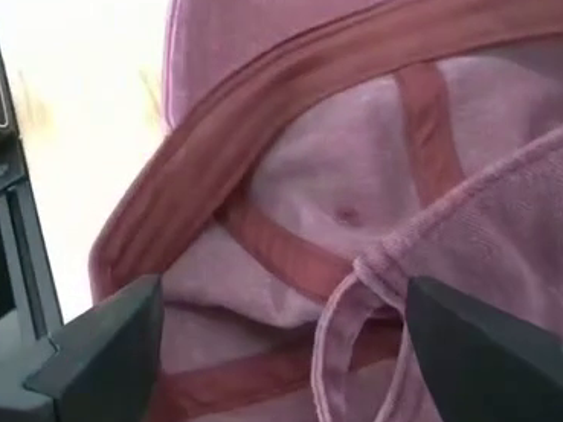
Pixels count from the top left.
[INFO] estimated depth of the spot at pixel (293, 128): 18.7cm
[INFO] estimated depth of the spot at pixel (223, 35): 18.7cm
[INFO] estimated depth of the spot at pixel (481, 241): 13.1cm
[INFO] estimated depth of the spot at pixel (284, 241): 16.8cm
